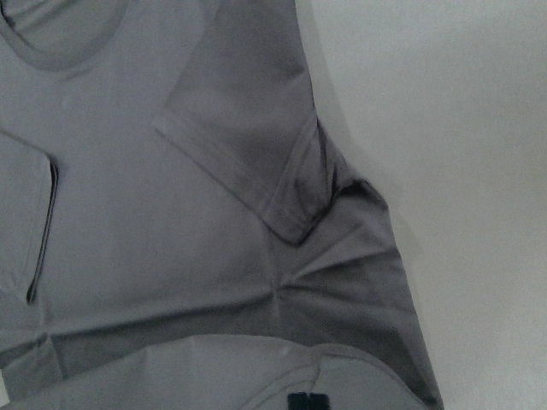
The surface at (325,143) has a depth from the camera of 31 cm.
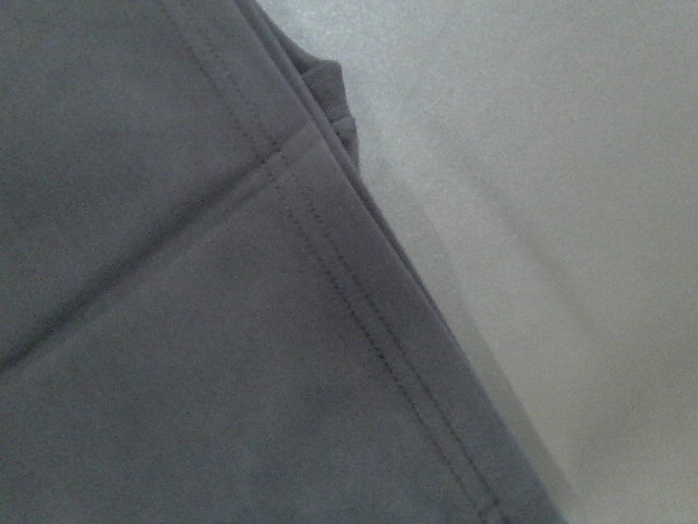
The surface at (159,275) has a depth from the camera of 15 cm.
